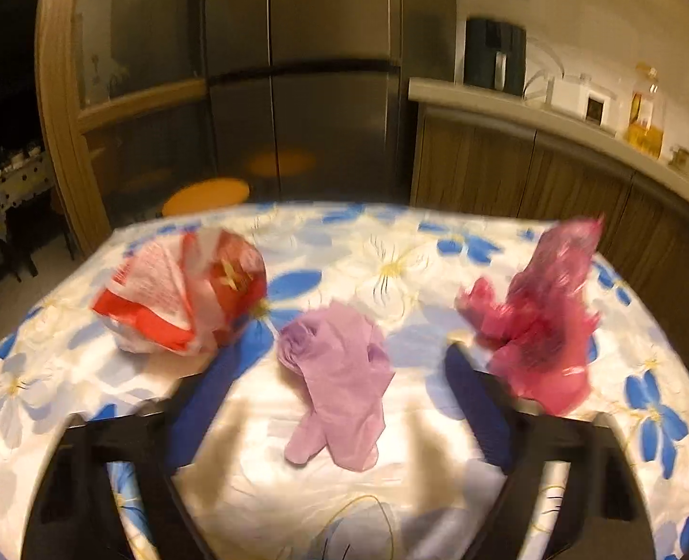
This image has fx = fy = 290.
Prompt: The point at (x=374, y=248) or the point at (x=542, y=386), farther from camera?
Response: The point at (x=374, y=248).

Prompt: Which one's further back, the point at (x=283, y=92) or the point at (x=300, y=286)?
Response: The point at (x=283, y=92).

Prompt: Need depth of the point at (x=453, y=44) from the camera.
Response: 32.7 inches.

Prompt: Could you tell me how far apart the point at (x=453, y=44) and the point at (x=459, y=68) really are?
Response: 4.3 inches.

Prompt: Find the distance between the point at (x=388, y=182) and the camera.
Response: 28.4 inches.

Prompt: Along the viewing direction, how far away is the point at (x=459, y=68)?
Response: 35.7 inches.

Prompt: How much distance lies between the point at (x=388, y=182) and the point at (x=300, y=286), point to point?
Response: 22.7 inches.

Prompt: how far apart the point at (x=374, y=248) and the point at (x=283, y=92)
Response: 26.5 inches.

